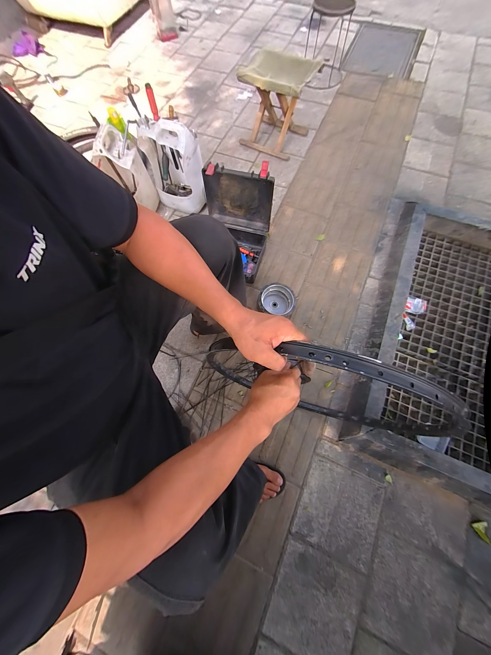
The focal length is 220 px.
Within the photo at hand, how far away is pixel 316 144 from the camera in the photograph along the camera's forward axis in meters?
1.236

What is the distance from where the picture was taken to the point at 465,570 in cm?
61.4

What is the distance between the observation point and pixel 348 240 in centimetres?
102.0

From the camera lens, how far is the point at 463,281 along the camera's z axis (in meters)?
0.968

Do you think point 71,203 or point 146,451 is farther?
point 146,451

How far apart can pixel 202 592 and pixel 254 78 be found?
159.8 centimetres

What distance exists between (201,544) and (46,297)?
0.363 metres

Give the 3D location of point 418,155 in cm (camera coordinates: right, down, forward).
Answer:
(91.1, -89.5, 116.0)

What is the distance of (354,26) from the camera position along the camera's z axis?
1565 millimetres

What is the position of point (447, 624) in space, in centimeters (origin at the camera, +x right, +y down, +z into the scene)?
(54.7, 80.6, 57.5)

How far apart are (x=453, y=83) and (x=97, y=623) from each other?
2948mm

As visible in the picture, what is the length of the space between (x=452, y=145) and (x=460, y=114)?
265 mm

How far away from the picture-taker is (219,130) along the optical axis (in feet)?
4.343

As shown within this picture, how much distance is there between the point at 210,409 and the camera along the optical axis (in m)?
0.807

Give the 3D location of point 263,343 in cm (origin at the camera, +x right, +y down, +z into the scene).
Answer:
(2.7, 2.5, 31.9)

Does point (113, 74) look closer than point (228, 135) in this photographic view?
No

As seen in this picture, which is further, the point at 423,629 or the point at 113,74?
the point at 113,74

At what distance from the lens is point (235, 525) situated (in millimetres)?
393

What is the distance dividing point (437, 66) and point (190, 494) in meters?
2.482

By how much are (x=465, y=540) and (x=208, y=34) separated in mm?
3101

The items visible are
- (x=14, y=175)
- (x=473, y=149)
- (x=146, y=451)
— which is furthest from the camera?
(x=473, y=149)

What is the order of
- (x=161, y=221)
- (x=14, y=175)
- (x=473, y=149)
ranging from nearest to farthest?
(x=14, y=175)
(x=161, y=221)
(x=473, y=149)

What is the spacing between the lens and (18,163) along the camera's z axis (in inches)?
7.41
